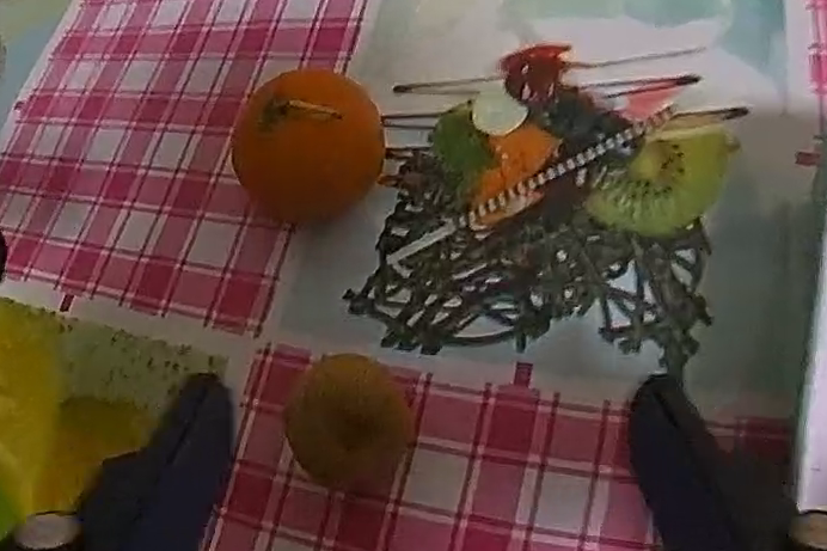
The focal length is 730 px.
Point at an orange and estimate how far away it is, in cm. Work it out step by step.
Location: (310, 145)
Edge pixels: (239, 181), (379, 111)
Span in the image = √((379 - 239)² + (181 - 111)²) = 157 px
Actual span ≈ 3.6 cm
Distance from the camera = focal length · actual span / span in the image = 730 · 3.6 / 157 = 16.7 cm
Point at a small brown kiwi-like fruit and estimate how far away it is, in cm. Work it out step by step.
Location: (348, 435)
Edge pixels: (289, 395), (407, 451)
Span in the image = √((407 - 289)² + (451 - 395)²) = 131 px
Actual span ≈ 2.5 cm
Distance from the camera = focal length · actual span / span in the image = 730 · 2.5 / 131 = 13.9 cm
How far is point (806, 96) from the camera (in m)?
0.164
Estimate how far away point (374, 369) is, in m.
0.139
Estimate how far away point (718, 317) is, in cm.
14.5
